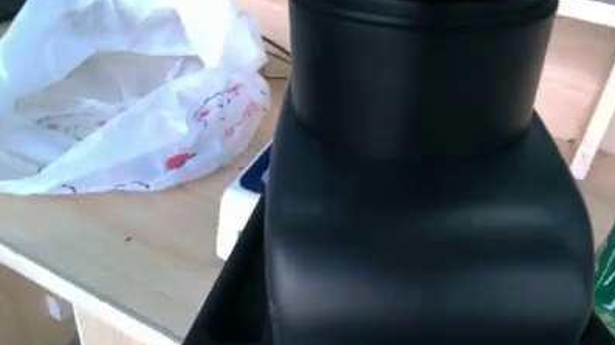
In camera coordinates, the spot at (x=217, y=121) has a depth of 477 millimetres.
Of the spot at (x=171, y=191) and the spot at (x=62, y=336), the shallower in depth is the spot at (x=171, y=191).
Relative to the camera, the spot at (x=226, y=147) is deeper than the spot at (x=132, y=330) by 168 millimetres.
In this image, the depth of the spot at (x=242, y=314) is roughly 84 millimetres.
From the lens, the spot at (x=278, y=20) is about 779 millimetres away.
